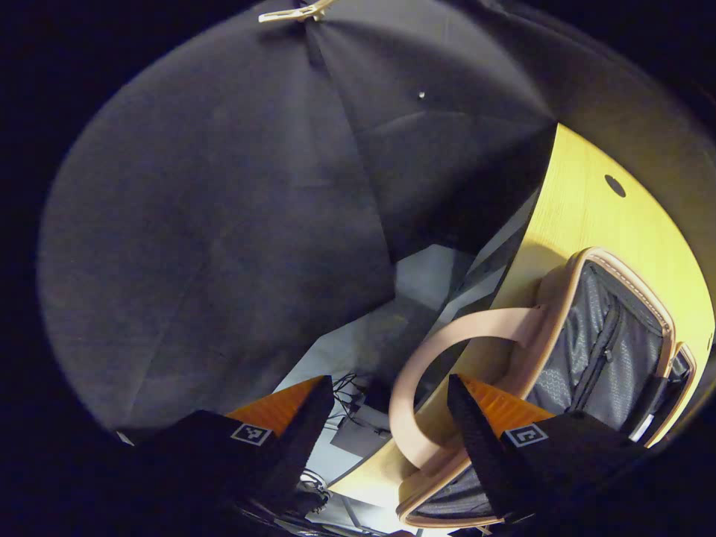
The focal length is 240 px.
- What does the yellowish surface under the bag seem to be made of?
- It seems to be made of light wood or a wood-look laminate.
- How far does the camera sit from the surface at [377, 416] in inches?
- It's roughly 17.3 inches from the lens.
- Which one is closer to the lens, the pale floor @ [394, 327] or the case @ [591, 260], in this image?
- The case, it seems.
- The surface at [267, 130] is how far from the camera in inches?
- Roughly 9.9 inches.
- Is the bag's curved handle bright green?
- No, it's a pinkish tan.
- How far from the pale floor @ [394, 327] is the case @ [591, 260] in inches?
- Around 36.3 inches, point to point.
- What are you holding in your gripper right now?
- I'm not holding anything; there's a gap between my fingers, with a bag's handle visible in it.
